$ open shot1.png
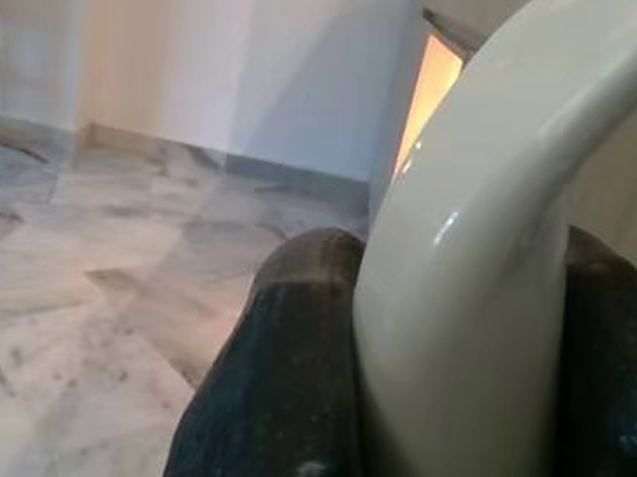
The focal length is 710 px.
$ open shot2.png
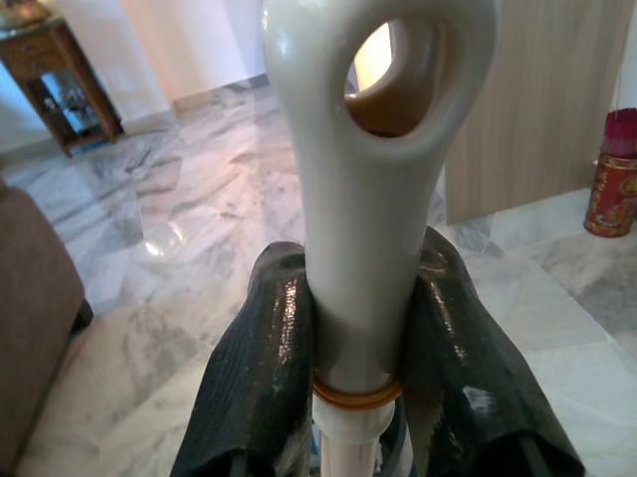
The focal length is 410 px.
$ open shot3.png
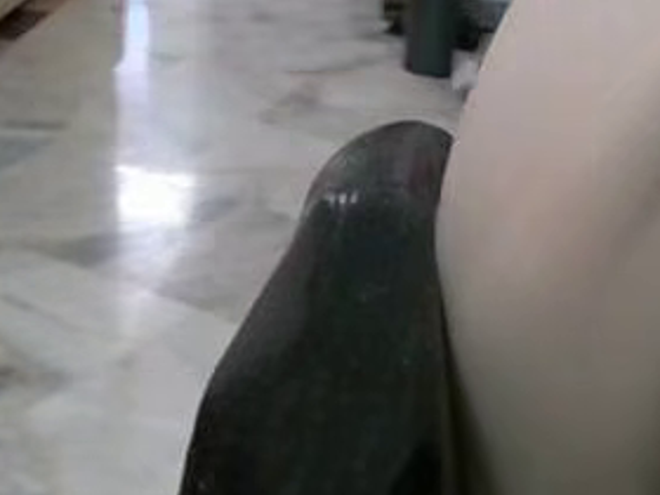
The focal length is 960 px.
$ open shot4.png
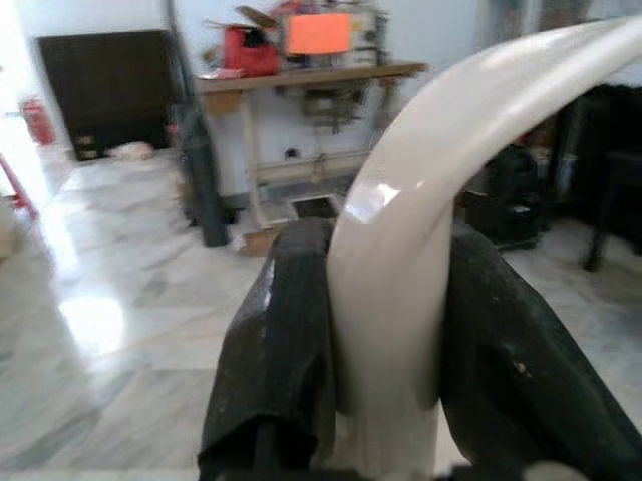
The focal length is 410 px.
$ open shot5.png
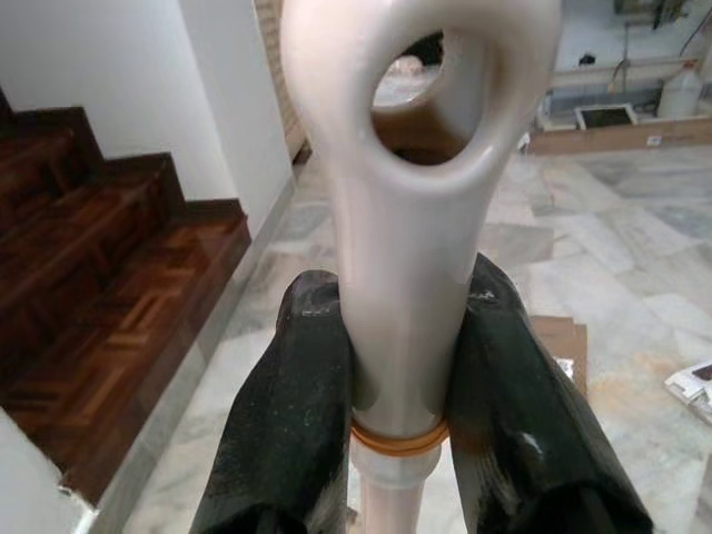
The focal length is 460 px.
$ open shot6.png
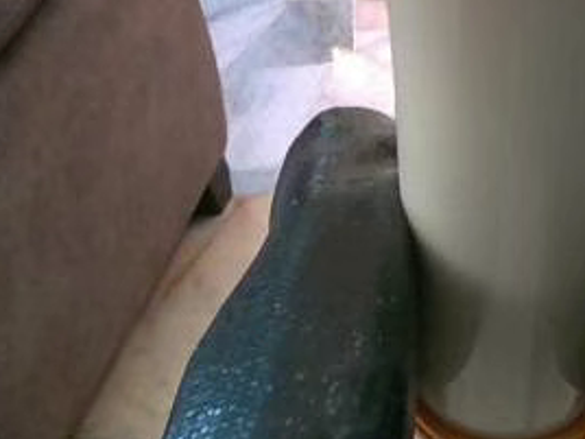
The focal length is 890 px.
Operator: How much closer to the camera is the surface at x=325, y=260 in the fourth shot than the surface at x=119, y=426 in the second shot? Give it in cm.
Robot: 94.1 centimetres
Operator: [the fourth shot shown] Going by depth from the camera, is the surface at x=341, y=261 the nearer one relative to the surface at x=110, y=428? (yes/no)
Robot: yes
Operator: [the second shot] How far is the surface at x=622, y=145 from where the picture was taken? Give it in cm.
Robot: 96.6 centimetres
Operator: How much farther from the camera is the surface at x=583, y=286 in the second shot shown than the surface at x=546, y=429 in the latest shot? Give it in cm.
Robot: 92.8 centimetres
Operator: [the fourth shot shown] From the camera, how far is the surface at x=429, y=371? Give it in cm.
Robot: 6.8 centimetres
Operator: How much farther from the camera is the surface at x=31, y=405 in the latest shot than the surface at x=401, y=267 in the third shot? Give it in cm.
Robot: 87.0 centimetres
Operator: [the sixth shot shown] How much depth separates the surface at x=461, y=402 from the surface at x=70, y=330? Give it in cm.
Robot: 84.4 centimetres
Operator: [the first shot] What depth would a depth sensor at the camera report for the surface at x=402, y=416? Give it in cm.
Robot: 6.3 centimetres
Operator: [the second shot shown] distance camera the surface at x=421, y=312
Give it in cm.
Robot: 7.3 centimetres
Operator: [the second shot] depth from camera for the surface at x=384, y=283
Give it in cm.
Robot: 6.8 centimetres
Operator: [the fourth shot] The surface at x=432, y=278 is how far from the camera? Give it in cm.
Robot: 6.1 centimetres
